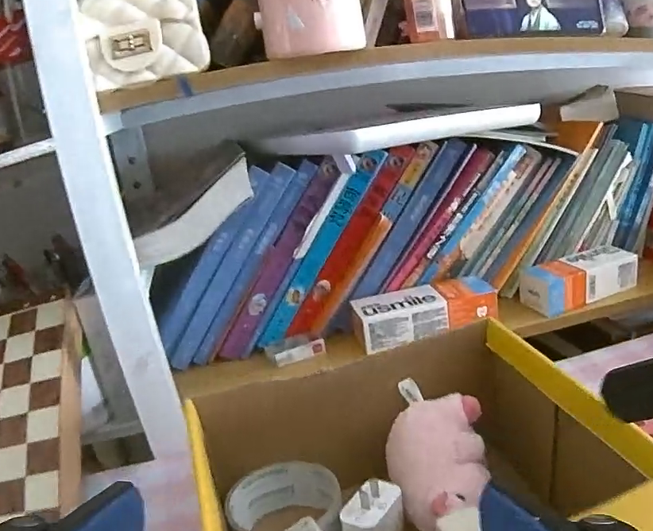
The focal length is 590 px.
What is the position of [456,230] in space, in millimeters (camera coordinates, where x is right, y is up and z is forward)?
(138, 39, 622)

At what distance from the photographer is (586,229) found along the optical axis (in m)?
0.656

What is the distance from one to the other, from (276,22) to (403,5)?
0.136 metres

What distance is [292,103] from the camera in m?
0.716

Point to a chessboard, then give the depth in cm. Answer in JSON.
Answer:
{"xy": [6, 424], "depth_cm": 42.9}

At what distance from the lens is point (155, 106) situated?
56.5cm

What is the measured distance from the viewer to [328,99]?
2.360 ft

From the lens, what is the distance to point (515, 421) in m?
0.418

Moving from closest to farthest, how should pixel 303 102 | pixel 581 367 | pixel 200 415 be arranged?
pixel 200 415 < pixel 581 367 < pixel 303 102

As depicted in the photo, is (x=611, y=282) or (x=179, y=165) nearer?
(x=611, y=282)

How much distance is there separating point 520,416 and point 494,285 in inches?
9.54

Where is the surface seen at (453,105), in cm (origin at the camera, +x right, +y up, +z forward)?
(14.9, 19.3, 67.8)

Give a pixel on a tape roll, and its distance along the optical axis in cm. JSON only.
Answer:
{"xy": [284, 499], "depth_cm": 42.7}

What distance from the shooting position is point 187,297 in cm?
58.6

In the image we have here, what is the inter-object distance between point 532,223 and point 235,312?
0.338 m

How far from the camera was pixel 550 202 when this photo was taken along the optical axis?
0.629m

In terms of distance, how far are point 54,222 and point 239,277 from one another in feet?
1.013

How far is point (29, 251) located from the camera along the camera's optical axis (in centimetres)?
72.5

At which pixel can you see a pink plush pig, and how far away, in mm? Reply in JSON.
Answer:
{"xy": [435, 459], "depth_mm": 379}

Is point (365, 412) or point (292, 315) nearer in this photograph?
point (365, 412)
